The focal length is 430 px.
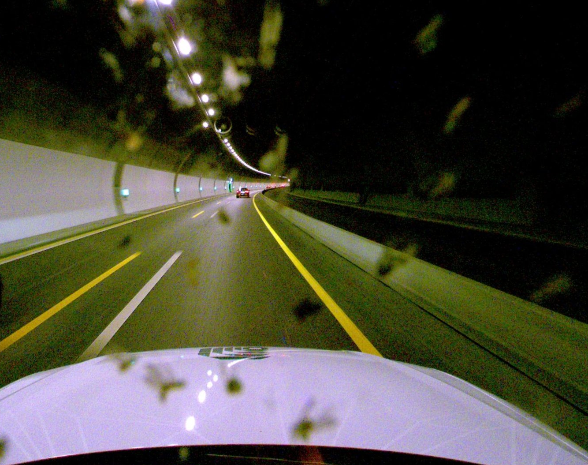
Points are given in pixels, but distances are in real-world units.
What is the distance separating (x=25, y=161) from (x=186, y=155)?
3022 cm

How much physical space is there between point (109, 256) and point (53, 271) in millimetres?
1780

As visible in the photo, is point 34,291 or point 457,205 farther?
point 457,205

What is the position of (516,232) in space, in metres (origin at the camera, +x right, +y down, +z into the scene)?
(6.40, -0.07, 13.92)

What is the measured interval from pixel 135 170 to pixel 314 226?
1824 centimetres

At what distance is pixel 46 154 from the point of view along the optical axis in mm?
13957

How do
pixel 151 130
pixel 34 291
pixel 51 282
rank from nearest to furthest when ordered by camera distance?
pixel 34 291
pixel 51 282
pixel 151 130

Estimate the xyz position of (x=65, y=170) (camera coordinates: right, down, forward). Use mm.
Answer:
(-9290, -2421, 15907)

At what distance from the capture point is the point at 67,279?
685cm

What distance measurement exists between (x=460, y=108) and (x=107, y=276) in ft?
51.4

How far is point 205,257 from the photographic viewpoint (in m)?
9.06

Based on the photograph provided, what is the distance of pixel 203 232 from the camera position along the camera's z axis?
14.1 meters

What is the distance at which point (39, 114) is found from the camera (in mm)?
12344

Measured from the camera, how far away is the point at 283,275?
24.7ft

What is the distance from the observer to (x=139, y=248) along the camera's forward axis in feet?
33.9

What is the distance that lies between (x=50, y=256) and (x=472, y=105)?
15.6 m

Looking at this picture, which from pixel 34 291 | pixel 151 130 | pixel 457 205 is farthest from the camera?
pixel 151 130

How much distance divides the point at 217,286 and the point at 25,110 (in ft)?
31.2

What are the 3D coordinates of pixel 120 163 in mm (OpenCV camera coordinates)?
(-10110, -3831, 23184)

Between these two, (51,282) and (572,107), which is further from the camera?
(572,107)

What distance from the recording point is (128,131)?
2133 centimetres

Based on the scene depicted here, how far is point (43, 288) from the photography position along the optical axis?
20.4 feet

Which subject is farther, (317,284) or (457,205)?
(457,205)
